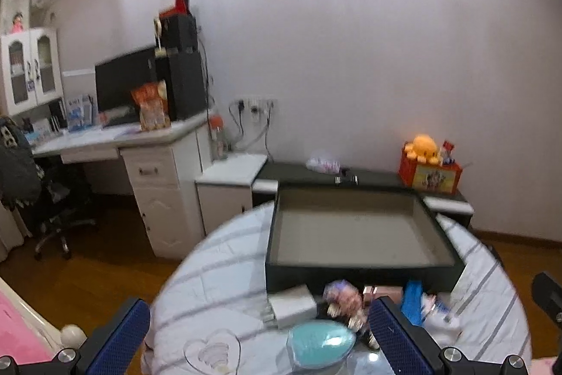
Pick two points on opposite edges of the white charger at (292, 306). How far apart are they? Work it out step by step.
True size ≈ 5.3 cm
Edges: (272, 313), (315, 299)
Size in pixels = √((315 − 272)² + (313 − 299)²) = 45 px
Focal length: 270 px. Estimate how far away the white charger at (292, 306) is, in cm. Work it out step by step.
Depth = focal length × true size / size in pixels = 270 × 5.3 / 45 = 31.8 cm
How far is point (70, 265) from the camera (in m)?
1.42
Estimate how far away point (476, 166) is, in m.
1.20
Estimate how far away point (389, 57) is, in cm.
106.4
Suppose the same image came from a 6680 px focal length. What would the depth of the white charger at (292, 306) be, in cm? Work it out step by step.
Depth = focal length × true size / size in pixels = 6680 × 5.3 / 45 = 786.8 cm
